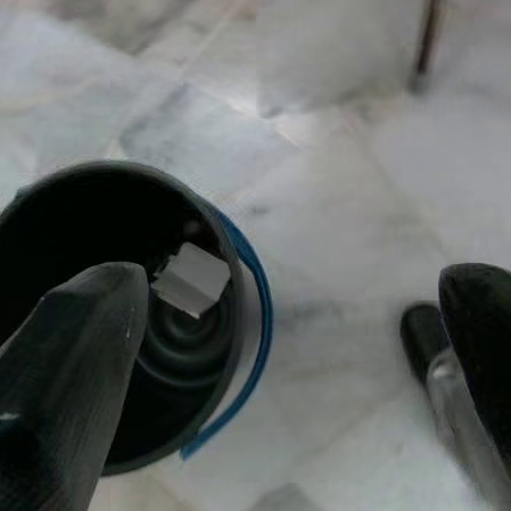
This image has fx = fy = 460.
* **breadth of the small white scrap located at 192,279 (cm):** 9.5
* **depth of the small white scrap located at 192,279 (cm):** 69.5
